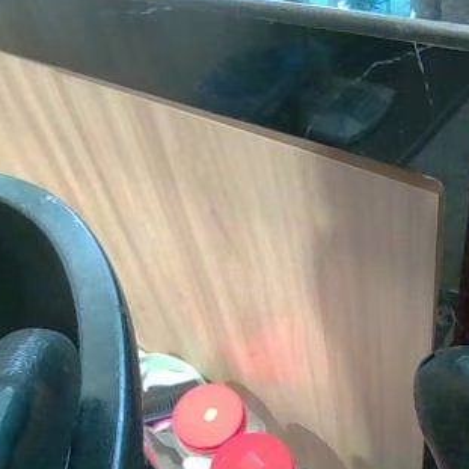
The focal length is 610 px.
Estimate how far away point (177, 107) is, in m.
0.545
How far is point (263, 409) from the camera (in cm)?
95.5
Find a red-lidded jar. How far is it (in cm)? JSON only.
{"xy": [251, 468], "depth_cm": 81.7}
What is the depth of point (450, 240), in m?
0.406
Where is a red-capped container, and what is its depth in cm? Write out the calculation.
Position in the image: (211, 410)
Edge pixels: (178, 438), (237, 394)
Size in the image = sqrt((237 - 178)^2 + (438 - 394)^2) = 74 px
Physical size ≈ 10.7 cm
Distance from the camera = focal length * physical size / size in the image = 610 * 10.7 / 74 = 88.2 cm
